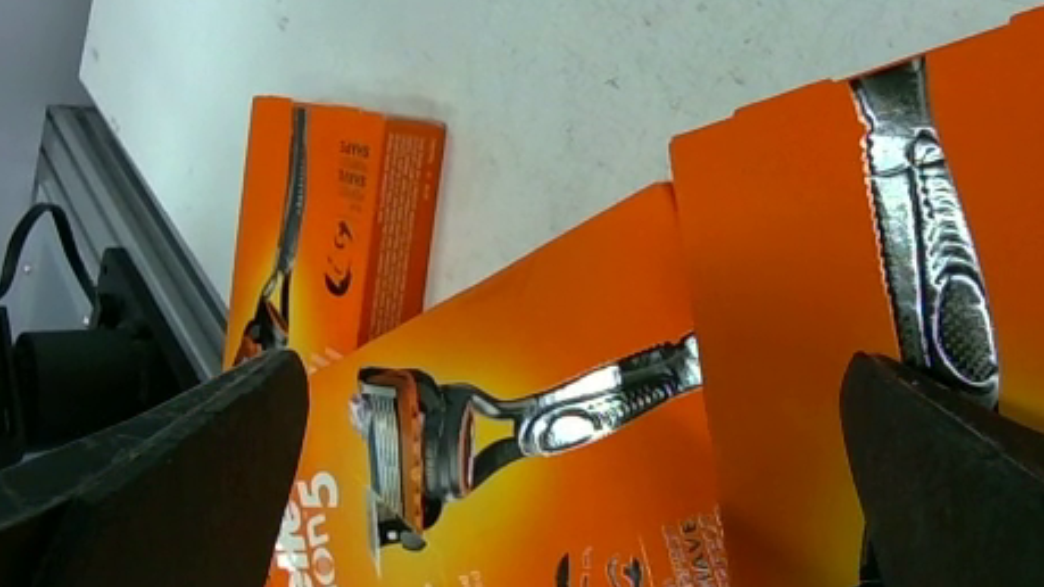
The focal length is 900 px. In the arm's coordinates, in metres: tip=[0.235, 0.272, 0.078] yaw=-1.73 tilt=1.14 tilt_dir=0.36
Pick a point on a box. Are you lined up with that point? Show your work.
Box: at (501, 526)
Where the gripper would land if lowered straight down: (813, 339)
Error right in the picture ≈ -0.067 m
Error up in the picture ≈ -0.048 m
Picture right, in the arm's axes = (cos(yaw), sin(yaw)) = (cos(-1.73), sin(-1.73)) = (-0.159, -0.987)
Picture up, in the arm's axes = (-sin(yaw), cos(yaw)) = (0.987, -0.159)
Move = error right × picture right + error up × picture up = -0.067 × (-0.159, -0.987) + (-0.048) × (0.987, -0.159) = (-0.037, 0.074) m
Target = tip + move = (0.235, 0.272) + (-0.037, 0.074) = (0.198, 0.346) m
Length of the move = √((-0.037)² + 0.074²) = 0.083 m
Lined up (within 0.02 m)? 0.083 ≥ 0.02, so no
